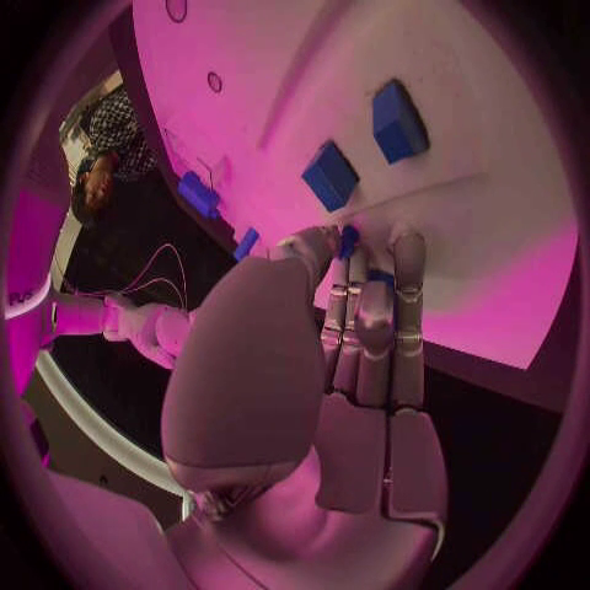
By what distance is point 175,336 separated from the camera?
0.255 metres

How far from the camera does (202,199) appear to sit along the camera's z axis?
19.2 cm

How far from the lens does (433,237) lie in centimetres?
6.9

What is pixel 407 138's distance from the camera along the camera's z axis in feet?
0.109

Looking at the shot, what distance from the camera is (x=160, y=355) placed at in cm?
25.0

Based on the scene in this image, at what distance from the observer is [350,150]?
2.39 inches

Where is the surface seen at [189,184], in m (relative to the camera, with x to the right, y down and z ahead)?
(-0.146, -0.119, 0.179)

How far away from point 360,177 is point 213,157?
5.01 inches

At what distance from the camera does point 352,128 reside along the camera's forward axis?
0.053 meters

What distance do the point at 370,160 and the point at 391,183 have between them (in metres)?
0.012

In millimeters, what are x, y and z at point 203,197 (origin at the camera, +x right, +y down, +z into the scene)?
(-128, -106, 191)

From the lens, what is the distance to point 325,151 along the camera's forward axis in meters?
0.060

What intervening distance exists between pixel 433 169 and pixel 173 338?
363mm

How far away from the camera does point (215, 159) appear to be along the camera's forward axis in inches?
4.67

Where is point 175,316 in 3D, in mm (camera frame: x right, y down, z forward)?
(-238, 33, 272)
